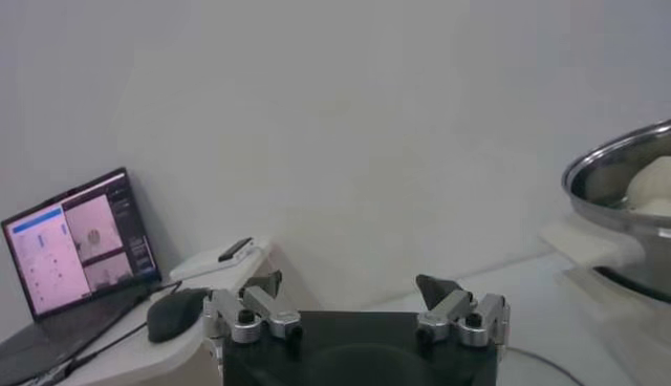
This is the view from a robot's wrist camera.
The spot at (232, 276) sits 57.5 centimeters from the camera.
The laptop located at (79, 253) lies at a distance from the spot at (525, 101) of about 93.5 centimeters.
The distance between the lens and the laptop located at (79, 253) is 73.8 centimeters.
